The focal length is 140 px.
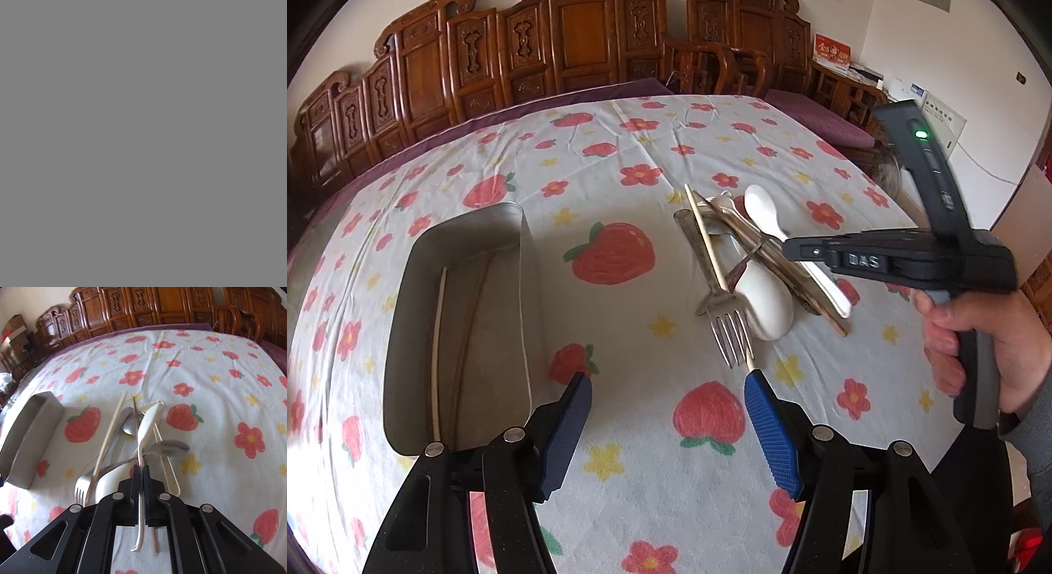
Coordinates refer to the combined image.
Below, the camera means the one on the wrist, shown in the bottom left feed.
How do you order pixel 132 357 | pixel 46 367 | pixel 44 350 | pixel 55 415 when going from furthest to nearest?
pixel 44 350 → pixel 46 367 → pixel 132 357 → pixel 55 415

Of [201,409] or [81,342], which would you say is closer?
[201,409]

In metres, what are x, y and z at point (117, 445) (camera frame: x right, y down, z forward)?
(-0.035, 0.020, 0.186)

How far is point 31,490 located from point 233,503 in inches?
12.50

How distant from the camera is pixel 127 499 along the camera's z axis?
0.256 ft

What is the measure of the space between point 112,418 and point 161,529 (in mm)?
169

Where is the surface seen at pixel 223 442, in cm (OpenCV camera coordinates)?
(10.4, 1.5, 15.6)

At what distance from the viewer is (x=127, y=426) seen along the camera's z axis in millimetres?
192

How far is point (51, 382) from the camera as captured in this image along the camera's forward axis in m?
0.385

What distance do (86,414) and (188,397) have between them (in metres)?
0.182

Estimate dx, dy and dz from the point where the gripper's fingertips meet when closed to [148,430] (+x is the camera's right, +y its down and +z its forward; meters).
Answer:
(0.006, -0.042, 0.021)

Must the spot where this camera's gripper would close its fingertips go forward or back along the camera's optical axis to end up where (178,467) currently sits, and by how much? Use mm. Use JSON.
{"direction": "forward", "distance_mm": 25}

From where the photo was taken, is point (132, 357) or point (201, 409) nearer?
point (201, 409)

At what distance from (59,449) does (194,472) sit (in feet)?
0.716

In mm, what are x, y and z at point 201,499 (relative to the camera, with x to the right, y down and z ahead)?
(64, 75, 126)

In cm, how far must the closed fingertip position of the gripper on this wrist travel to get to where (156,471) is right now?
3.1

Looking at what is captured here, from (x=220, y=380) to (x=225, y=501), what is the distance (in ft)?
0.686

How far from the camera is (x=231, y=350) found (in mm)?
285

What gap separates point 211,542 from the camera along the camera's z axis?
0.042 m

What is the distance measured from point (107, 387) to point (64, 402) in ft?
0.390

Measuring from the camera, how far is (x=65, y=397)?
29.3cm

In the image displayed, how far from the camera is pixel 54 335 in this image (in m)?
1.080

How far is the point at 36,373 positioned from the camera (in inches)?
22.86

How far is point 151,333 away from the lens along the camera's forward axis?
0.429 meters

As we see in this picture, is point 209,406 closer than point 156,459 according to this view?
No

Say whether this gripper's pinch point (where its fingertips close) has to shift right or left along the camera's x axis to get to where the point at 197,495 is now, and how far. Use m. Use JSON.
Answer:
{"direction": "right", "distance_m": 0.062}

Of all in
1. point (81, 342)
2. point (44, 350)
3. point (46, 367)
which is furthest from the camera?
point (44, 350)
